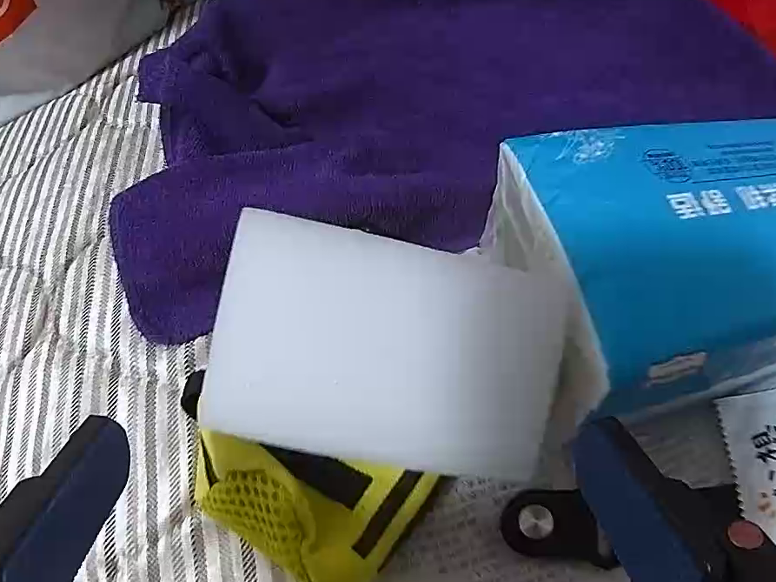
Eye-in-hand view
Measured in 3D, the distance from the purple towel at (360, 97) to the white foam block at (354, 344) is seventeen centimetres.
Comparing the purple towel and the white foam block, the smaller distance from the camera belongs to the white foam block.
